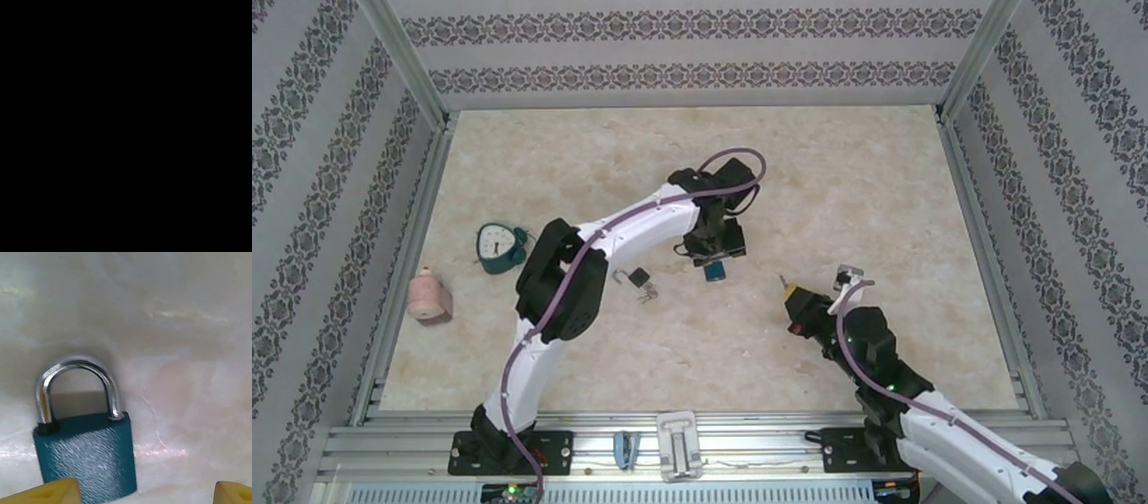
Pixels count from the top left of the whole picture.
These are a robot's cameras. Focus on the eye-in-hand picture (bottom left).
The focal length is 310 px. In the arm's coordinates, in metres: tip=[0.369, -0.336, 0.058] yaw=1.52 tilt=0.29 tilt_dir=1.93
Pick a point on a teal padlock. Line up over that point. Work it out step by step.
Teal padlock: at (86, 460)
Spot straight below the gripper: (128, 447)
Gap right in the image ~ -0.017 m
Gap up in the image ~ -0.002 m
Image right, in the arm's axes = (cos(yaw), sin(yaw)) = (cos(1.52), sin(1.52)) = (0.051, 0.999)
Image up, in the arm's axes = (-sin(yaw), cos(yaw)) = (-0.999, 0.051)
Move = gap right * image right + gap up * image up = -0.017 * (0.051, 0.999) + (-0.002) * (-0.999, 0.051) = (0.001, -0.017) m
New position = tip + move = (0.369, -0.336) + (0.001, -0.017) = (0.370, -0.353) m
Length of the move = sqrt(0.001**2 + (-0.017)**2) = 0.017 m
Lined up before the move (within 0.02 m)? 0.017 < 0.02, so yes
